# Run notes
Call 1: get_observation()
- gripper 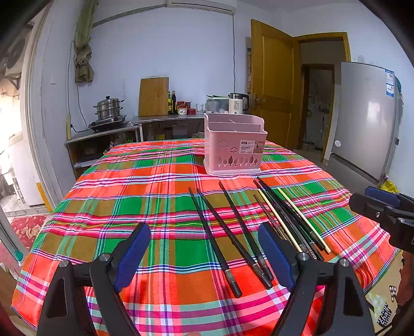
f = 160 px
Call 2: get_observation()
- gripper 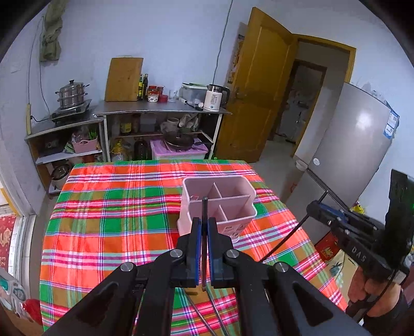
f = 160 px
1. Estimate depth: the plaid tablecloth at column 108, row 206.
36.4 cm
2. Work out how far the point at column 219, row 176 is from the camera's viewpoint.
34.3 cm
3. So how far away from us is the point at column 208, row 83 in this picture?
154.5 cm
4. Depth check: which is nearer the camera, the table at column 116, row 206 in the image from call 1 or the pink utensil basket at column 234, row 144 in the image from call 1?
the table
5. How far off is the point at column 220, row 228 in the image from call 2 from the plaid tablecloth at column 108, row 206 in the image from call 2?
29.3 cm
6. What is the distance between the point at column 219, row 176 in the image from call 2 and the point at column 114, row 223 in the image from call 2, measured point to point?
27.5 cm
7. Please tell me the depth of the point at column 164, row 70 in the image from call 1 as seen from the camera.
139.6 cm
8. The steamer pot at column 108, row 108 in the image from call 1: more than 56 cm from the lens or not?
yes
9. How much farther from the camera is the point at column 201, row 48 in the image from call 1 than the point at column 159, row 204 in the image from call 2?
96.0 cm
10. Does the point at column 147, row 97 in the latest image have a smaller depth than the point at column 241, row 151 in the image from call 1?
no
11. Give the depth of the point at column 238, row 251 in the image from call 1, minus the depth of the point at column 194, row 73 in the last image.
-120.1 cm
